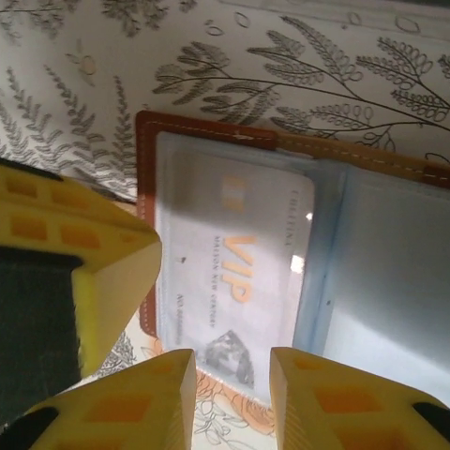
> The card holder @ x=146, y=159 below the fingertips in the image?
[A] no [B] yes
A
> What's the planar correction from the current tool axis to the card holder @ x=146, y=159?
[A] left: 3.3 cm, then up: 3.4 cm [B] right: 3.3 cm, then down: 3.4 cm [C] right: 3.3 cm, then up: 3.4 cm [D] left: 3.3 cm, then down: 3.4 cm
A
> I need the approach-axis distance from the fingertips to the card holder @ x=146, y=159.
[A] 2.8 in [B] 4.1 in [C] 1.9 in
A
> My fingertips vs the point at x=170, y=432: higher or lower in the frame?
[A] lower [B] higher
B
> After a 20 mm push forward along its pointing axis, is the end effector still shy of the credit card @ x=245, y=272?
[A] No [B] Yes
B
